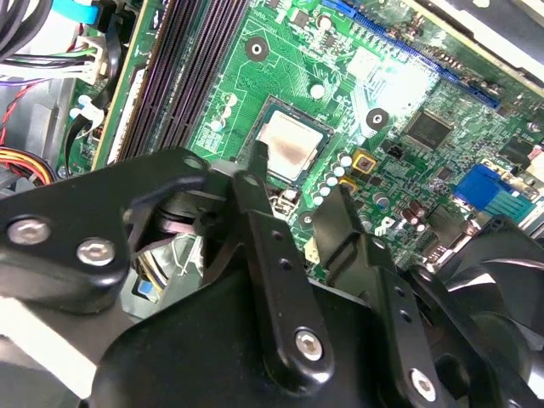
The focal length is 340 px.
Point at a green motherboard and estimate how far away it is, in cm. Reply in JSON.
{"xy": [384, 127], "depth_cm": 19.0}
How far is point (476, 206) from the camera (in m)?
0.185
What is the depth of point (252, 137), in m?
0.193
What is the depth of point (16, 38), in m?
0.125
